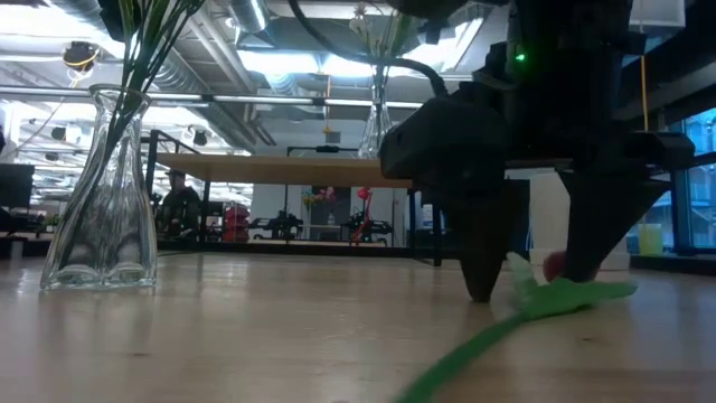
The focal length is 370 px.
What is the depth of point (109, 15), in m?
0.420
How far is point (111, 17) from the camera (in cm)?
42.1
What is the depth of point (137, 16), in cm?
47.3
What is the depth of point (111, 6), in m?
0.433
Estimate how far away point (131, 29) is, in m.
0.457
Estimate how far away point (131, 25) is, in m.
0.458
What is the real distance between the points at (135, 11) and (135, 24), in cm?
2.4
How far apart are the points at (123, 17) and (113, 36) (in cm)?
2.8
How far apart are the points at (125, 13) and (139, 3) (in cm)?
2.9
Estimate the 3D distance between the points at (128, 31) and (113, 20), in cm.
3.4
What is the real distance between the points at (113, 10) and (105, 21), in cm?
2.2
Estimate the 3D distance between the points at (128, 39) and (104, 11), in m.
0.035
